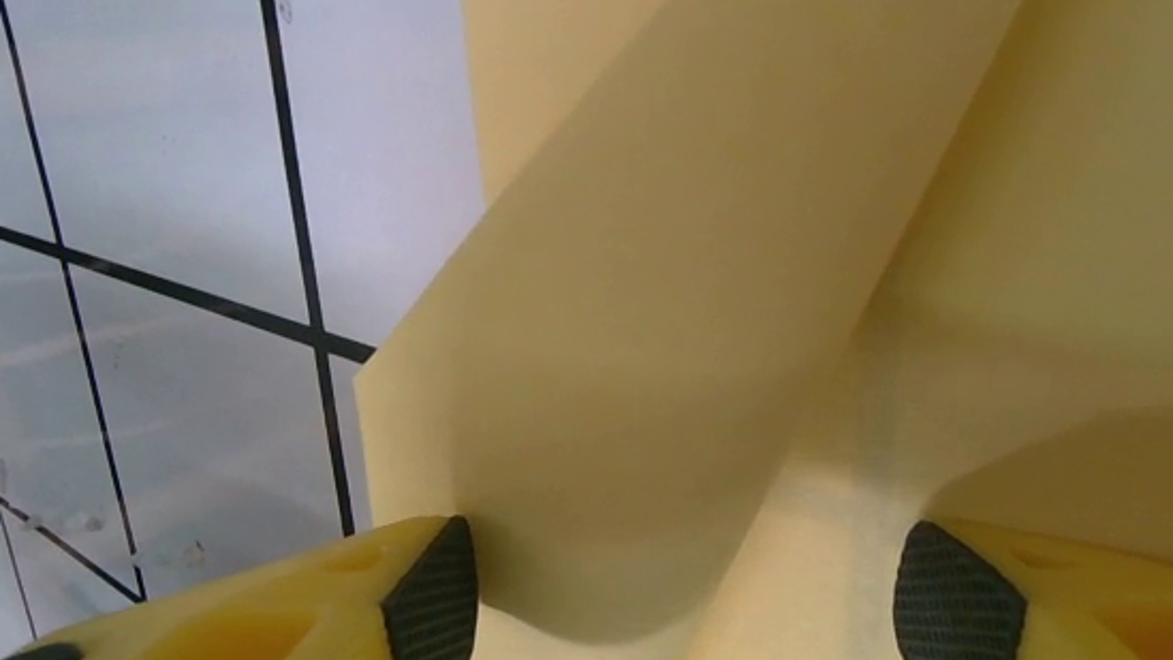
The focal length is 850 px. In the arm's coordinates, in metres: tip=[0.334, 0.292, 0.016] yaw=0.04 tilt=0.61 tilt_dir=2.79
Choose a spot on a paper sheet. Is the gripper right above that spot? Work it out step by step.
Paper sheet: at (601, 379)
Going straight down, the gripper lands at: (718, 539)
Gap right in the picture ≈ -0.011 m
Gap up in the picture ≈ 0.018 m
Picture right, in the arm's axes = (cos(yaw), sin(yaw)) = (cos(0.04), sin(0.04)) = (0.999, 0.040)
Picture up, in the arm's axes = (-sin(yaw), cos(yaw)) = (-0.040, 0.999)
Move = gap right × picture right + gap up × picture up = -0.011 × (0.999, 0.040) + 0.018 × (-0.040, 0.999) = (-0.012, 0.018) m
Goal = tip + move = (0.334, 0.292) + (-0.012, 0.018) = (0.322, 0.310) m
Distance to move = √((-0.012)² + 0.018²) = 0.022 m
Lined up (within 0.02 m)? 0.022 ≥ 0.02, so no
